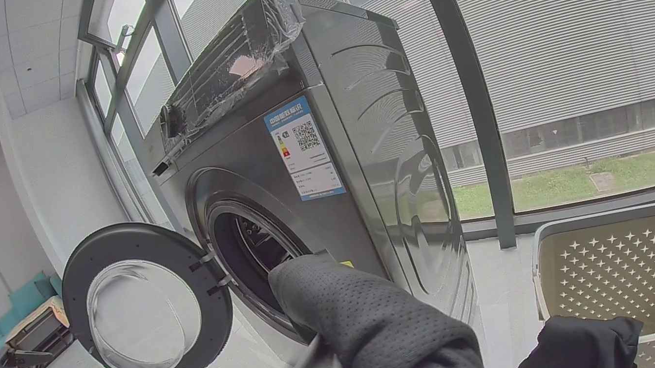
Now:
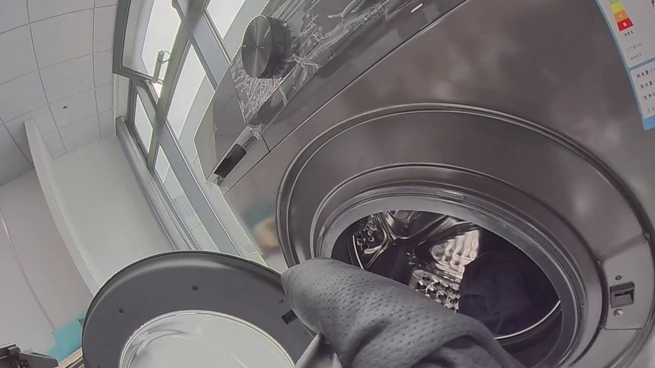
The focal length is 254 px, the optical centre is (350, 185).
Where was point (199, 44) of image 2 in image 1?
[159, 27]
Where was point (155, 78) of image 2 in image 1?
[118, 47]
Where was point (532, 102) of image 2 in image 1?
[263, 180]
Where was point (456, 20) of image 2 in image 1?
[233, 139]
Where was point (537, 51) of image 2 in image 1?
[260, 160]
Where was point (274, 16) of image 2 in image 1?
[174, 105]
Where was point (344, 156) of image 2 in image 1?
[210, 182]
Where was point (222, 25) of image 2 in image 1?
[181, 7]
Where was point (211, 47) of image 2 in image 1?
[170, 31]
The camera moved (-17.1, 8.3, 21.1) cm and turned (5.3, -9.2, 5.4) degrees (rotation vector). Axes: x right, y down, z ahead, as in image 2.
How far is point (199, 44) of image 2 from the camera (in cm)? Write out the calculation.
Match in image 1: (159, 27)
Lens distortion: too large to triangulate
Estimated depth ≈ 131.4 cm
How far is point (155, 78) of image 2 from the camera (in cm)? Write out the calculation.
Match in image 1: (118, 47)
Lens distortion: too large to triangulate
Estimated depth ≈ 190.1 cm
